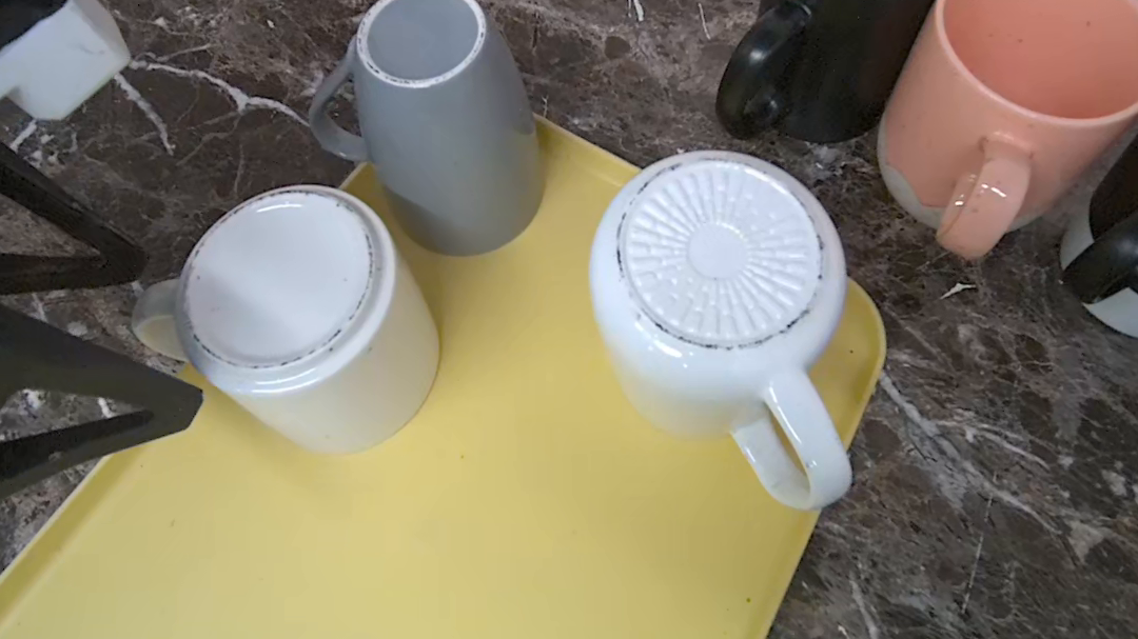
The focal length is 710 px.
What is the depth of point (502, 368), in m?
0.329
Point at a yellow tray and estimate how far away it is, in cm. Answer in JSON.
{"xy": [556, 555], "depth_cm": 29.2}
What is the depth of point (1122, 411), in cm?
31.4
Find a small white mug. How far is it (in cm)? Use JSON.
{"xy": [296, 314], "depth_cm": 25.7}
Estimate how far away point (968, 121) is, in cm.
28.7
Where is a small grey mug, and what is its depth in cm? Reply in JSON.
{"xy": [444, 112], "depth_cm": 27.8}
